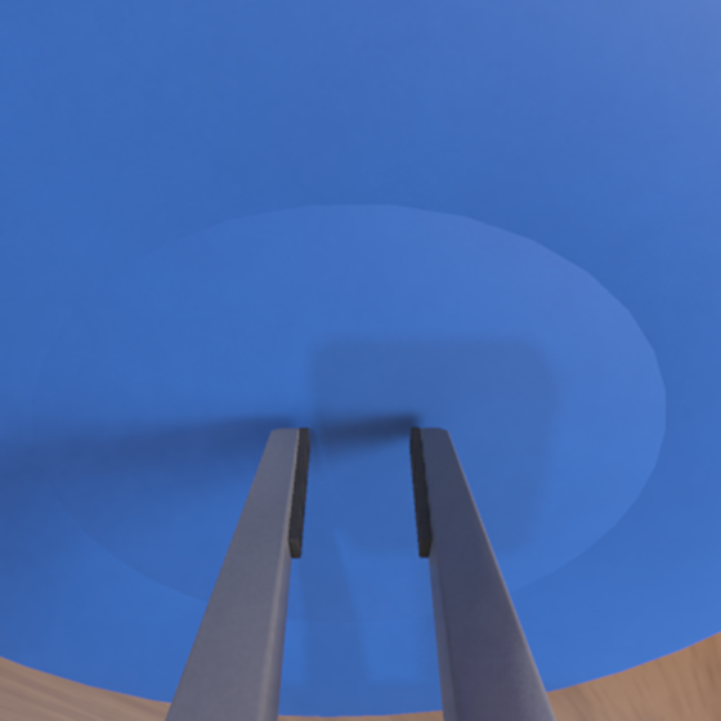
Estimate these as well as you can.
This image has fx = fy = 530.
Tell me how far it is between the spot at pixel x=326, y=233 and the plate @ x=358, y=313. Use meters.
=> Close to 0.016 meters.
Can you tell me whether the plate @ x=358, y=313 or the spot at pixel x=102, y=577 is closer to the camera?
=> the plate @ x=358, y=313
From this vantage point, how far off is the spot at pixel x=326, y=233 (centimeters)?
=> Close to 8.5 centimeters.
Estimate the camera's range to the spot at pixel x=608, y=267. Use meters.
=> I'd estimate 0.089 meters.
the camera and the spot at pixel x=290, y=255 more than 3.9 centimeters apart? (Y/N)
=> Y
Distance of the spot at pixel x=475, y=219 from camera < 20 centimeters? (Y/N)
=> Y
